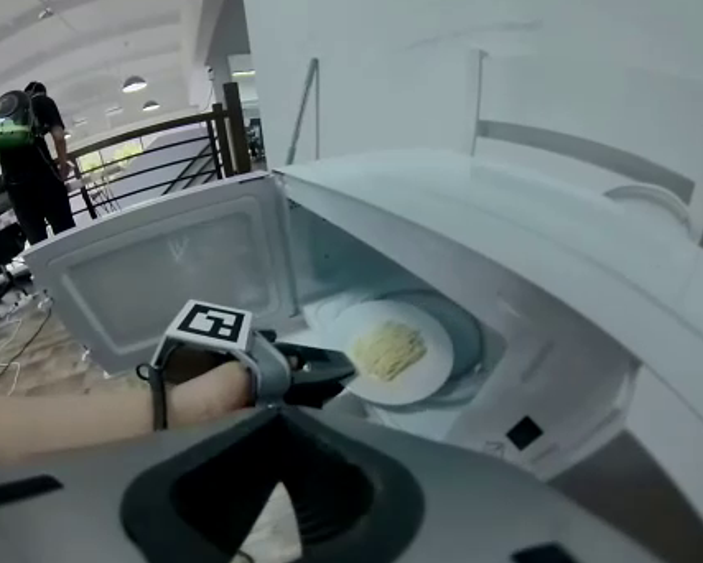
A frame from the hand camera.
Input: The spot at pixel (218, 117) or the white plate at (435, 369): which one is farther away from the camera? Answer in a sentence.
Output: As for the spot at pixel (218, 117) and the white plate at (435, 369), the farther away is the spot at pixel (218, 117).
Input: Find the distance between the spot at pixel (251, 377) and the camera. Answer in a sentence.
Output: The spot at pixel (251, 377) lies at roughly 17.3 cm from the camera.
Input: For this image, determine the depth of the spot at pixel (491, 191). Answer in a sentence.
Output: From the lens, the spot at pixel (491, 191) is about 19.1 cm away.
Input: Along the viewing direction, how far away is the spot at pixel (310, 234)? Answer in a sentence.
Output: The spot at pixel (310, 234) is at a depth of 34.5 cm.
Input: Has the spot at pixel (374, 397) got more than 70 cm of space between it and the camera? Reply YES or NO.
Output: NO
